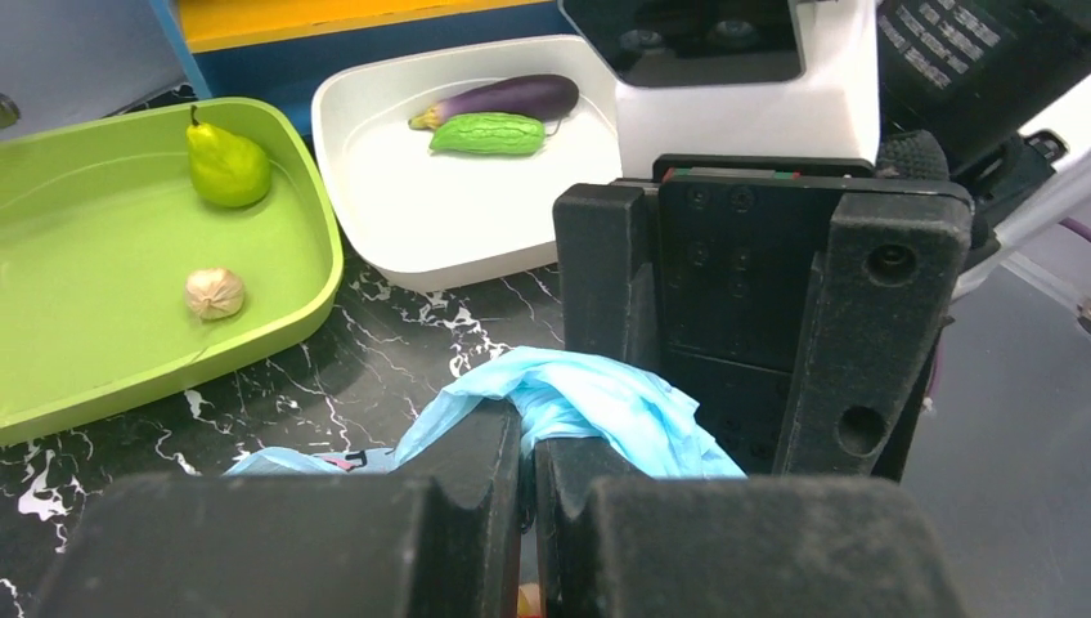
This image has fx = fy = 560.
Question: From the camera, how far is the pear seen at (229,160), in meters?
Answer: approximately 0.531 m

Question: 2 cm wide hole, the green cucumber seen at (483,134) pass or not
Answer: no

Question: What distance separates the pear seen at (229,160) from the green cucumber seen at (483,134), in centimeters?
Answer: approximately 26.0 cm

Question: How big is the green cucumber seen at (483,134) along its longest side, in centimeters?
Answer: approximately 12.4 cm

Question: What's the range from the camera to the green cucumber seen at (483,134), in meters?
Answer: approximately 0.627 m

